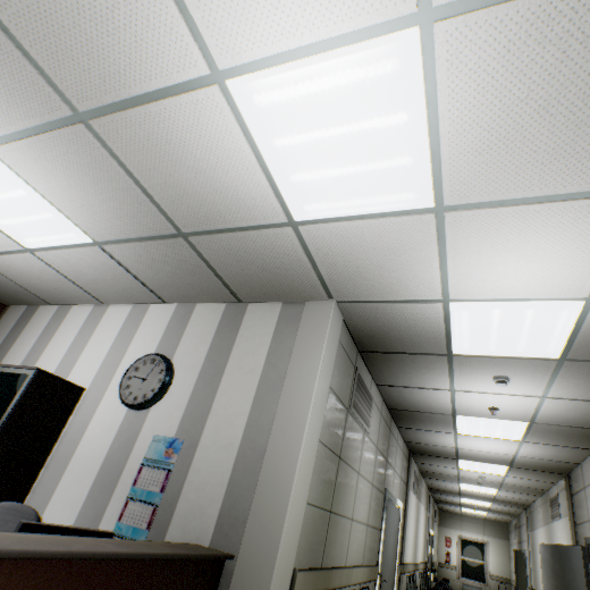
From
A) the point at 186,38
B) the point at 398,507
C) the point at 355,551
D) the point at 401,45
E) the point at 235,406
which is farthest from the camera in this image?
the point at 398,507

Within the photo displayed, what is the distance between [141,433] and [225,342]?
1.10 m

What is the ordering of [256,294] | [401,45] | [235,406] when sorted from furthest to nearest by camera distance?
1. [256,294]
2. [235,406]
3. [401,45]

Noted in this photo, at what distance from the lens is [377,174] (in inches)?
83.9

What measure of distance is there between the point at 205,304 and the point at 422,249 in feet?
7.95

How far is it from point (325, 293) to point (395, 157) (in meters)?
1.50

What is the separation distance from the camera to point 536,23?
1.40m

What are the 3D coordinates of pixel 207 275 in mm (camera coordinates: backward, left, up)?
(-3520, 817, 172)

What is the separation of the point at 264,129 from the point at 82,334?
12.1 ft

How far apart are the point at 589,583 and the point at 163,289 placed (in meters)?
7.47

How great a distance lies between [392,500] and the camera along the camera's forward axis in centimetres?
583

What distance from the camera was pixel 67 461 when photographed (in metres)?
3.46

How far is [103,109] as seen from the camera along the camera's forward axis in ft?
7.52

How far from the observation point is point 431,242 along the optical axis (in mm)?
2449

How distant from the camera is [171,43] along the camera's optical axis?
1.86 metres

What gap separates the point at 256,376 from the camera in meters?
3.22

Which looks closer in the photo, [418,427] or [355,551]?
[355,551]

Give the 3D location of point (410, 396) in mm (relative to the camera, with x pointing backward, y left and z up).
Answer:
(-4907, -1626, -1439)

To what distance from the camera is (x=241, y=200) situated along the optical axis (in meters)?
2.59

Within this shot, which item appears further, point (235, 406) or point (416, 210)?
point (235, 406)

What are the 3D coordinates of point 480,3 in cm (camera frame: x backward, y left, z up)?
(-142, -71, 110)

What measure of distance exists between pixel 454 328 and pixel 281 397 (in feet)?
5.55
